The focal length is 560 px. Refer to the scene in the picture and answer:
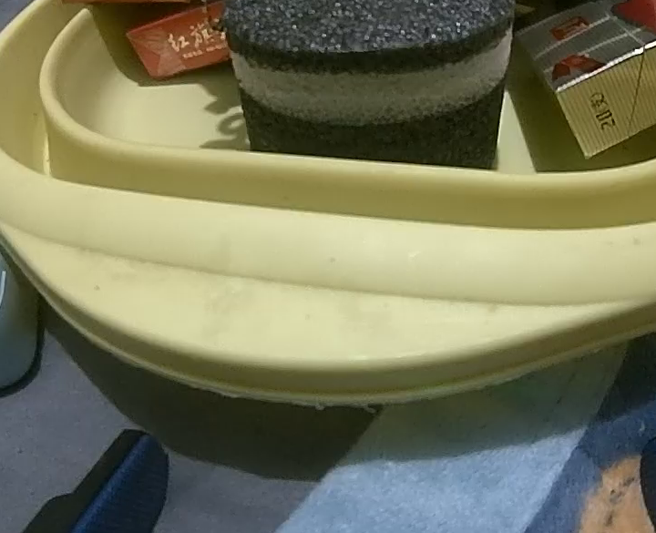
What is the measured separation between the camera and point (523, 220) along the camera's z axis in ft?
0.298

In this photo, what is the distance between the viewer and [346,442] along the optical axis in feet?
0.348

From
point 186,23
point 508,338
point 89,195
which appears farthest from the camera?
point 186,23

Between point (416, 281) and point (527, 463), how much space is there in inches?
1.78

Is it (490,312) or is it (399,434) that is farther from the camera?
(399,434)

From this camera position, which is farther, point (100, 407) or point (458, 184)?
point (100, 407)

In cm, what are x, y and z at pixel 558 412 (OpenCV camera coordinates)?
(4.5, 2.9, 10.0)

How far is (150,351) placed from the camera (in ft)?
0.276

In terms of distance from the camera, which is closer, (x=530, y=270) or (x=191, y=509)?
(x=530, y=270)

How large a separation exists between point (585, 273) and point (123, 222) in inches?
2.95

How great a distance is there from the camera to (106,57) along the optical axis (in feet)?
0.572

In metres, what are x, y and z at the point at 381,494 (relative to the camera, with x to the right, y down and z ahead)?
(0.009, 0.041, 0.096)

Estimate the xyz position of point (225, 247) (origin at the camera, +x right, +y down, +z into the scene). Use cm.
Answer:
(-1.6, -0.3, 8.6)

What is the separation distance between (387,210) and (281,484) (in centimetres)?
5.6

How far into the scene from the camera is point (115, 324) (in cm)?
8.5

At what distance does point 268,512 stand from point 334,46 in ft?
0.284

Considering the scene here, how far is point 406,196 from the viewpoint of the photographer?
9.2 centimetres

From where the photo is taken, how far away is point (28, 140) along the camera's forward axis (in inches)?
5.60

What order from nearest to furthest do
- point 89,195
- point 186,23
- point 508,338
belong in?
point 508,338 → point 89,195 → point 186,23

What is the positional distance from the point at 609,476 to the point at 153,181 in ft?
0.357

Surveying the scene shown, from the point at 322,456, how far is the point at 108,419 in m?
0.049

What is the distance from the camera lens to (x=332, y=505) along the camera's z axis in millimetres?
95

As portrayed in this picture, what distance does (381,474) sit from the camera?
0.098 meters
